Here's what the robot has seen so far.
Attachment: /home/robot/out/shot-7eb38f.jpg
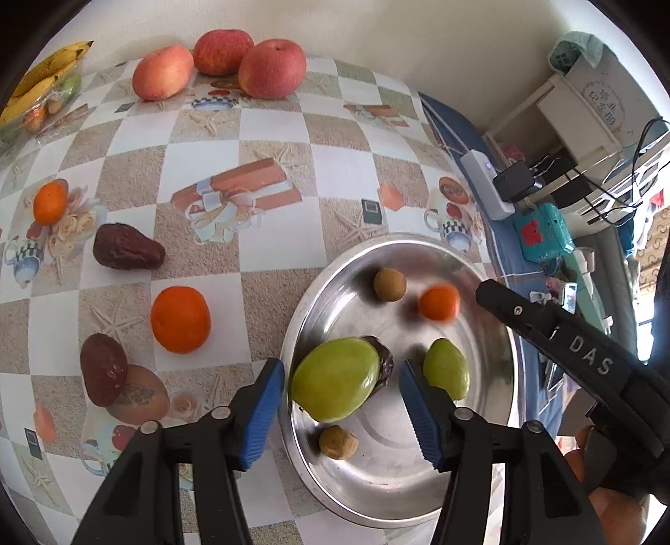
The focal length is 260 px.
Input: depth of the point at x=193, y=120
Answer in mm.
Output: It's 175 mm away.
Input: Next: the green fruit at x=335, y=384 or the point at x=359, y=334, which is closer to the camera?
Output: The green fruit at x=335, y=384.
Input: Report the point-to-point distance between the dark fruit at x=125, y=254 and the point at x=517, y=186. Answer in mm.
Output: I'd say 433 mm.
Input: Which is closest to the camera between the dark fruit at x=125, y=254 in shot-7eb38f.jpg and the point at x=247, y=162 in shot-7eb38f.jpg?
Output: Looks like the dark fruit at x=125, y=254 in shot-7eb38f.jpg.
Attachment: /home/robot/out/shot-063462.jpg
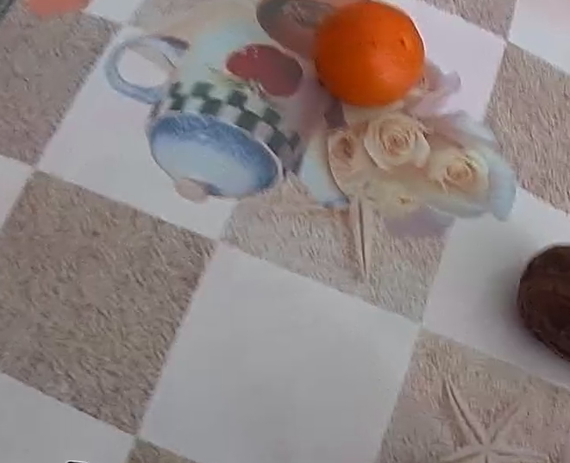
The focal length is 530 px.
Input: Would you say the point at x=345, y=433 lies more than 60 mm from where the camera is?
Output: yep
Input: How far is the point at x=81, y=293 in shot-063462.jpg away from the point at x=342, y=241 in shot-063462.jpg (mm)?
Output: It's about 80 mm.
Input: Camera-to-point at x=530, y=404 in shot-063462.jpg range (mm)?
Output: Around 152 mm.
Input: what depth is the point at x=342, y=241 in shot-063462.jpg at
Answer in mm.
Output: Roughly 163 mm from the viewpoint.
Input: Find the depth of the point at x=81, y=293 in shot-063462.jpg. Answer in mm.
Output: Its depth is about 147 mm.
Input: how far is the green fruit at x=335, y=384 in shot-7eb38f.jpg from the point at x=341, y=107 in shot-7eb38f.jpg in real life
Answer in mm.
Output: About 316 mm apart.
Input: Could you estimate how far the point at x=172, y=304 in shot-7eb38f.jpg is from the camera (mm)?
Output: I'd say 117 mm.
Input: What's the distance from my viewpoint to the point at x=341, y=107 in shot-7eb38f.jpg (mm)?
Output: The depth is 264 mm.
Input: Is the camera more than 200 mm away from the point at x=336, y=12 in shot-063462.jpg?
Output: nope
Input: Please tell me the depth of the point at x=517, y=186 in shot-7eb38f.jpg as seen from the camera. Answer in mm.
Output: It's 274 mm away.
